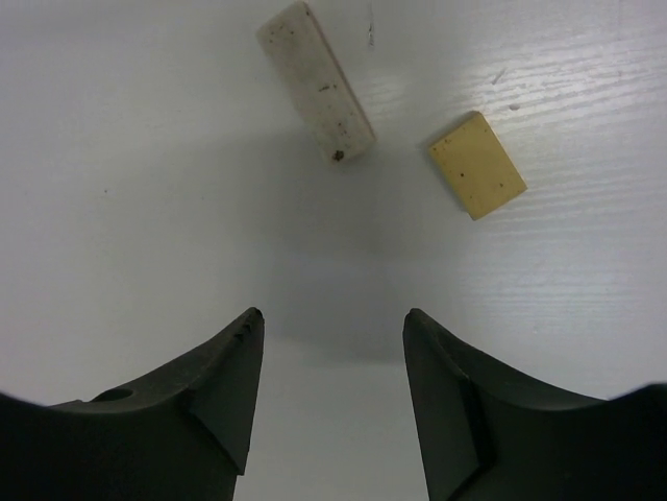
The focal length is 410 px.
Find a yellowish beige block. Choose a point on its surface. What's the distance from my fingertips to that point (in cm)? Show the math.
Where the fingertips would meet: at (333, 317), depth: about 14.9 cm
Yellowish beige block: at (471, 157), depth: about 14.3 cm
Forward = object depth - fingertip depth = 14.3 - 14.9 = -0.6 cm
Right of the fingertips: about 4.8 cm
Down from the fingertips: about -5.7 cm
Distance = sqrt(forward^2 + right^2 + down^2) = sqrt((-0.6)^2 + 4.8^2 + (-5.7)^2) = 7.5 cm
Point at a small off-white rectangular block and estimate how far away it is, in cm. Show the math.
Location: (293, 41)
Edges: (292, 96), (341, 71)
Apparent size = sqrt((341 - 292)^2 + (96 - 71)^2) = 55 px
True size: about 2.0 cm
Distance from the camera = focal length * true size / apparent size = 410 * 2.0 / 55 = 14.9 cm
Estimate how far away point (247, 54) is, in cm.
15.2
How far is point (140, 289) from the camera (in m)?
0.204
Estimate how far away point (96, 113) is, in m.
0.172
